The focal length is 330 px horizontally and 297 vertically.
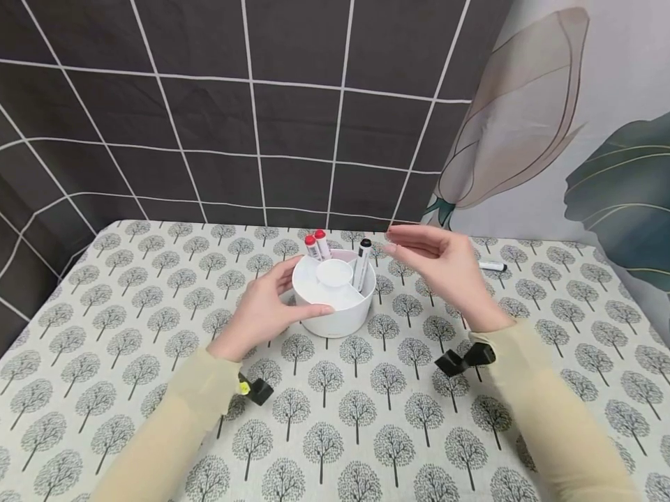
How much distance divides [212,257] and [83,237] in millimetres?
278

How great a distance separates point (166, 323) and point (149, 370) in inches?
3.15

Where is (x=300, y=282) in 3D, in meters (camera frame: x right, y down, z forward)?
(-0.048, 0.048, 0.454)

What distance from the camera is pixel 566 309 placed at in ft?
1.84

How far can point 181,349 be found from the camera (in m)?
0.48

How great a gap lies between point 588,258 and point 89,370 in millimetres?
870

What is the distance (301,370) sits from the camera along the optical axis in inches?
18.71

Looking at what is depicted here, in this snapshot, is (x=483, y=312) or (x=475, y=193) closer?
(x=483, y=312)

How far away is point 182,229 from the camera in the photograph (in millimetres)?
651

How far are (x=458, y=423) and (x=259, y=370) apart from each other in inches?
11.05

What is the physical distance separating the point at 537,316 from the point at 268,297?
442 mm

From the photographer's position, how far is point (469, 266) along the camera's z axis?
38.4 cm

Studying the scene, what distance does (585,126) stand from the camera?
1.575 feet

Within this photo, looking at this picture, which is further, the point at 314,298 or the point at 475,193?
the point at 475,193

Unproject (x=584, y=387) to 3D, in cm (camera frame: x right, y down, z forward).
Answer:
(34.9, 21.3, 47.2)

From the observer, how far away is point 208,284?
56.8 centimetres

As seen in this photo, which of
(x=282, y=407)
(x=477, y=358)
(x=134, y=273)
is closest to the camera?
(x=477, y=358)

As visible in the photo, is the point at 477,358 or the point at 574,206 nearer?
the point at 477,358

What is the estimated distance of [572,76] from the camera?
42.9 centimetres

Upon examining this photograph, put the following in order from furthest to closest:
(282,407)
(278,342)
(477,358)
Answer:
(278,342) > (282,407) > (477,358)

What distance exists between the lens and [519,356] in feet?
1.14

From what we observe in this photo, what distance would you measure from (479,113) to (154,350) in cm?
62.6

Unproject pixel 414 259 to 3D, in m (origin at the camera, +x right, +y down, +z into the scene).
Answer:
(0.094, 0.011, 0.393)
